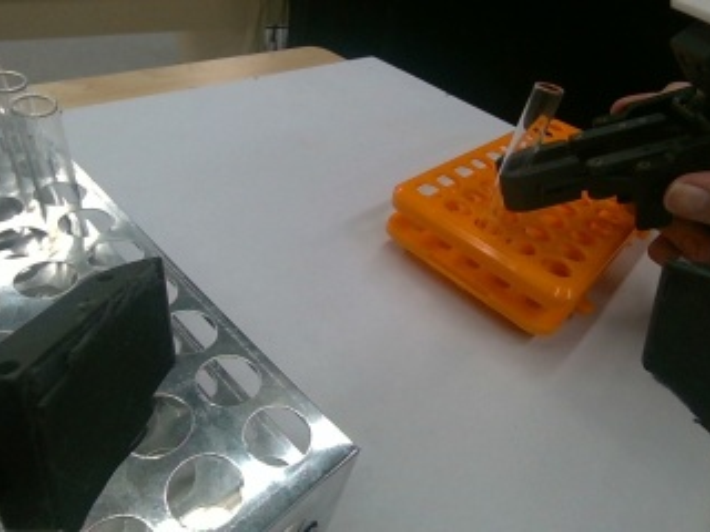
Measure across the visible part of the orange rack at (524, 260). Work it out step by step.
Actual size: about 12.3 cm
Edges: (421, 174), (595, 281)
Size in the image = sqrt((595 - 421)^2 + (281 - 174)^2) = 204 px
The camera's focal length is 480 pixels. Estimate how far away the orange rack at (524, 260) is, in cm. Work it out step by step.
Depth = focal length * actual size / size in the image = 480 * 12.3 / 204 = 28.9 cm
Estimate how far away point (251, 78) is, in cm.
50.9
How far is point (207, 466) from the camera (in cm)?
12.6
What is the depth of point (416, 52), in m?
1.307
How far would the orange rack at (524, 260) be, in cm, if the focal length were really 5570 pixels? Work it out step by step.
Depth = focal length * actual size / size in the image = 5570 * 12.3 / 204 = 335.8 cm
